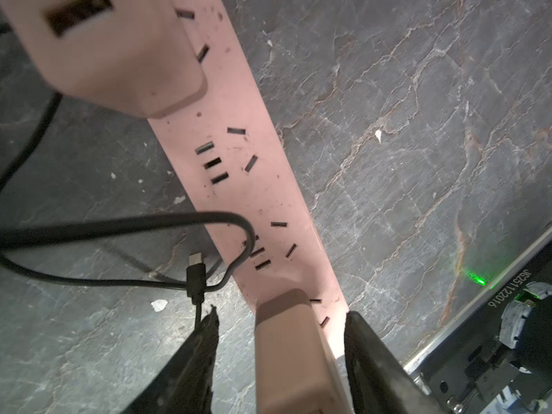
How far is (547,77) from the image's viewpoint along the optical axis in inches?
6.49

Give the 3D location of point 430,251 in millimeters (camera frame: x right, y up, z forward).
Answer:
(112, -30, 166)

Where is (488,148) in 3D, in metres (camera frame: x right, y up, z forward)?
(0.154, 0.040, 0.163)

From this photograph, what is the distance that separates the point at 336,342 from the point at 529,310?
17.4 centimetres

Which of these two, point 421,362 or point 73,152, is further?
point 421,362

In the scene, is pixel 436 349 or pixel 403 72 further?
pixel 436 349

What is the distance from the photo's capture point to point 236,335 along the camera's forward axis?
0.14 meters

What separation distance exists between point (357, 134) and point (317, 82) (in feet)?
0.12

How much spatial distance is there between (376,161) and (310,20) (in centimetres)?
8.3

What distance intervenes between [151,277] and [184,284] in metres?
0.02

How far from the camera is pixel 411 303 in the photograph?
6.72 inches

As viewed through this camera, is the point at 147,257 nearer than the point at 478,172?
Yes

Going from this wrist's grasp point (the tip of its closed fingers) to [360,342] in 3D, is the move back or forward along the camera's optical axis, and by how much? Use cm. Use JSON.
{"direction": "back", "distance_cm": 2.9}

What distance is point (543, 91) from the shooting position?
0.546 ft

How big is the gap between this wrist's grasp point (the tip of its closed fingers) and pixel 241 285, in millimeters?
23

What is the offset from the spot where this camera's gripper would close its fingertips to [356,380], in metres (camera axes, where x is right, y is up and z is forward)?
(0.022, -0.002, -0.027)

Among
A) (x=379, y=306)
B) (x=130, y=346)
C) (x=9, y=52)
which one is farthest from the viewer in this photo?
(x=379, y=306)

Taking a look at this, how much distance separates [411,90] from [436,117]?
0.03 metres

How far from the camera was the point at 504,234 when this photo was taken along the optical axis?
182mm

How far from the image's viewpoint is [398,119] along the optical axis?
0.463 feet

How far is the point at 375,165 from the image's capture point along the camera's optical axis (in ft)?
0.47

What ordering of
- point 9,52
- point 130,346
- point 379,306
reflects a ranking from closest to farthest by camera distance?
point 9,52
point 130,346
point 379,306

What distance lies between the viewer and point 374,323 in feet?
0.54

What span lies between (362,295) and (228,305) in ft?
0.29

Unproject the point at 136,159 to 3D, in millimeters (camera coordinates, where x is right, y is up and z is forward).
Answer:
(-68, 22, 112)

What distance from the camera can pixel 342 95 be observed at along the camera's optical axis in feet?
0.43

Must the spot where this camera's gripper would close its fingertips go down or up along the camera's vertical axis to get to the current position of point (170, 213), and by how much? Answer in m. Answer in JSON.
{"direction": "up", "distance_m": 0.044}
